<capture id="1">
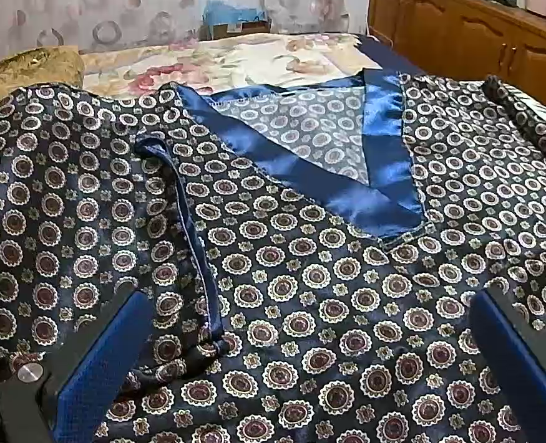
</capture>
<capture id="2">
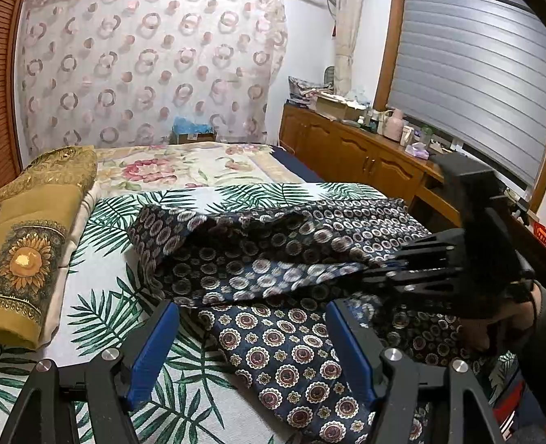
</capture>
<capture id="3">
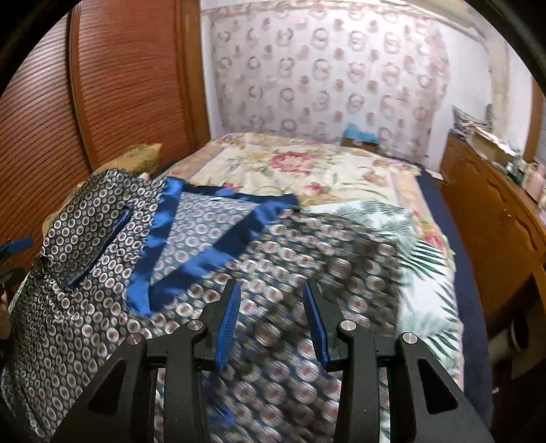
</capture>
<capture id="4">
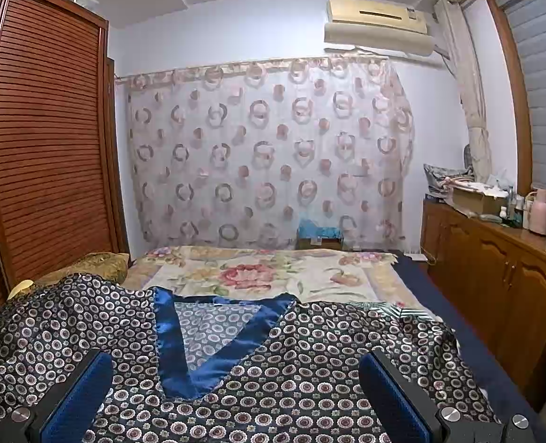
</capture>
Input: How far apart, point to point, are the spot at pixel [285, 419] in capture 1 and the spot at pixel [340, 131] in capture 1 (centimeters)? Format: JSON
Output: {"estimate_cm": 24.6}
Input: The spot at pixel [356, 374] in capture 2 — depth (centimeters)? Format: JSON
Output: {"estimate_cm": 7.2}
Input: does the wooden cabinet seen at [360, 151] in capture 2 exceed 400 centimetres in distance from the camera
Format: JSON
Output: {"estimate": false}
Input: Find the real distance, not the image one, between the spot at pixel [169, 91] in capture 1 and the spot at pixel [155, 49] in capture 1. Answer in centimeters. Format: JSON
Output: {"estimate_cm": 118.2}
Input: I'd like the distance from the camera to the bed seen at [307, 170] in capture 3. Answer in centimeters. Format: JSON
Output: {"estimate_cm": 101.4}
